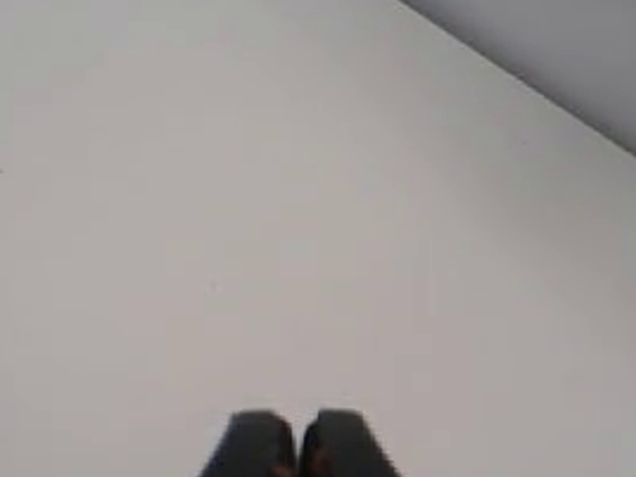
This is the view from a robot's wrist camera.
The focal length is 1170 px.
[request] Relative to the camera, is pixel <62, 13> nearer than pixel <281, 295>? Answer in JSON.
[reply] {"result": false}
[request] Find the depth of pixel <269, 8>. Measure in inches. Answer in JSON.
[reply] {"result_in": 20.3}
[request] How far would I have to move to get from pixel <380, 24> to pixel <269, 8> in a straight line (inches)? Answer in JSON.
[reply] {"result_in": 2.0}
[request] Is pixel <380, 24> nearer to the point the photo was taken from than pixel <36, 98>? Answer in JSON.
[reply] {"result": false}
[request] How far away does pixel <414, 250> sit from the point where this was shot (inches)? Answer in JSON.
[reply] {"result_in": 16.9}
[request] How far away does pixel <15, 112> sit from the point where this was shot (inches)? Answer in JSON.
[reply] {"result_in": 17.3}
